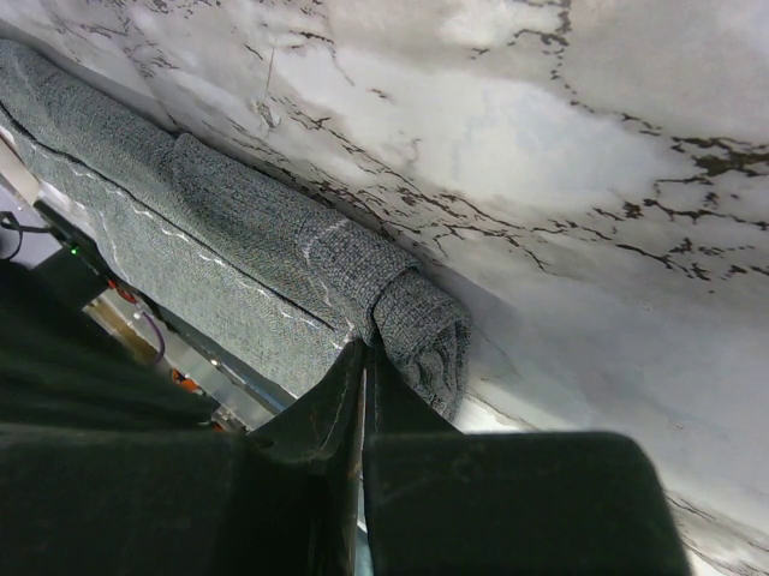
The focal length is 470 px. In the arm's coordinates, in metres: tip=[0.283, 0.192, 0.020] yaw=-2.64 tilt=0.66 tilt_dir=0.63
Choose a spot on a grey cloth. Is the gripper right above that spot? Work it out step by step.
Grey cloth: at (266, 269)
Spot straight below the gripper: (389, 329)
Offset right in the image: about -0.036 m
Offset up in the image: about 0.020 m
Image right, in the arm's axes = (cos(yaw), sin(yaw)) = (cos(-2.64), sin(-2.64)) = (-0.877, -0.481)
Image up, in the arm's axes = (-sin(yaw), cos(yaw)) = (0.481, -0.877)
Move = offset right * image right + offset up * image up = -0.036 * (-0.877, -0.481) + 0.020 * (0.481, -0.877) = (0.041, 0.000) m
Target = tip + move = (0.283, 0.192) + (0.041, 0.000) = (0.324, 0.192) m
Length of the move = sqrt(0.041^2 + 0.000^2) = 0.041 m
Lined up (within 0.02 m)? 0.041 >= 0.02, so no
